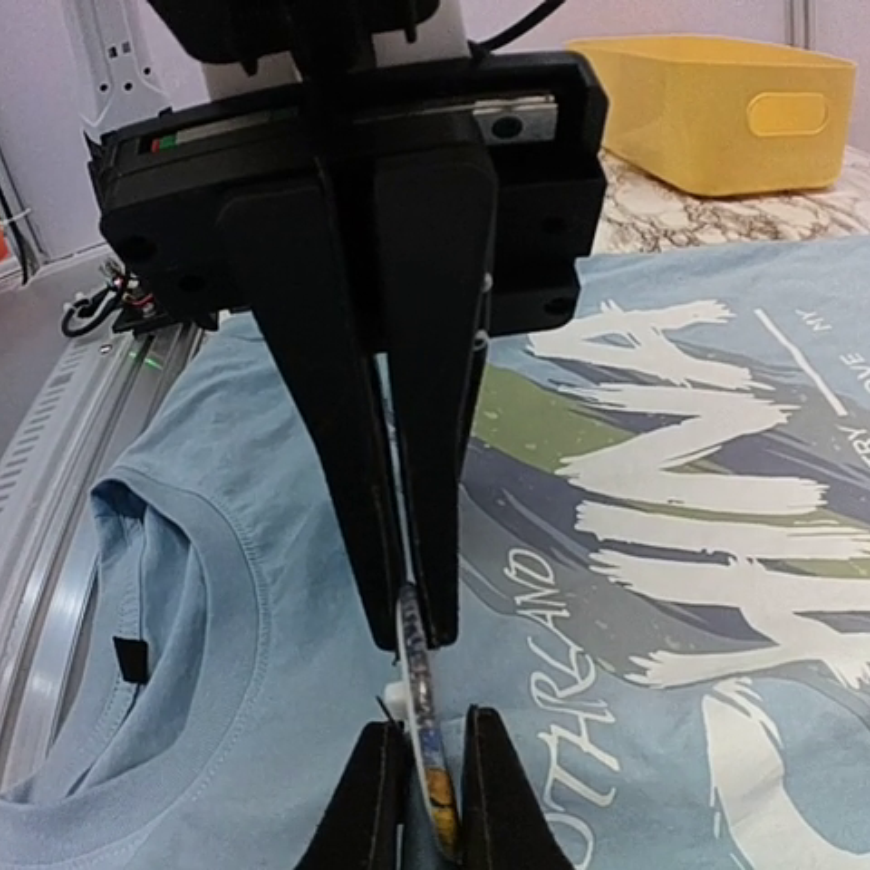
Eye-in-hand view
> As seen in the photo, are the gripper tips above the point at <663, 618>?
no
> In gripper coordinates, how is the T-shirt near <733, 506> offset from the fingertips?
right by 11.9 cm, down by 2.9 cm, forward by 11.4 cm
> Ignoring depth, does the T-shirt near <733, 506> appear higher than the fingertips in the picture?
yes
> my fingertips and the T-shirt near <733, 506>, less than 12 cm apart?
no
